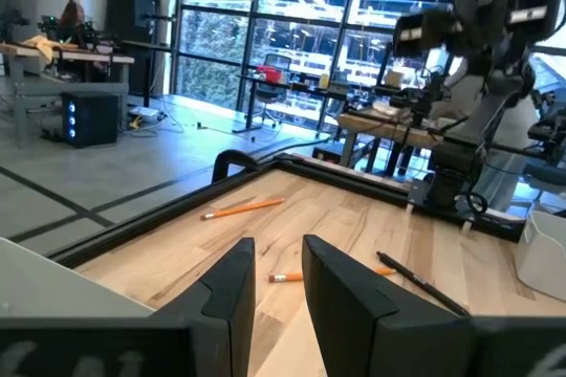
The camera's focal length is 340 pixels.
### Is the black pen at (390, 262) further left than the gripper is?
No

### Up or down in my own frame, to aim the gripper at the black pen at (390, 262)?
For pointing at the black pen at (390, 262), the required vertical shift in the gripper's own frame is down.

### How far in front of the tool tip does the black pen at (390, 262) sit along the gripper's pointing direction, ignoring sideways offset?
The approach depth from the fingertips to the black pen at (390, 262) is about 32.0 centimeters.

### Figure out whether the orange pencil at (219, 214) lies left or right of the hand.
Compared with the jaws, the orange pencil at (219, 214) is off to the left.

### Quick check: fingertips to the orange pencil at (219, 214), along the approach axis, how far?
Along where the gripper points, the separation between its tips and the orange pencil at (219, 214) is 40.1 centimeters.

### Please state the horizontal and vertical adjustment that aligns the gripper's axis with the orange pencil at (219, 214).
To center the orange pencil at (219, 214) on the tool axis, the gripper moves 5.3 centimeters to the left and 16.3 centimeters down.

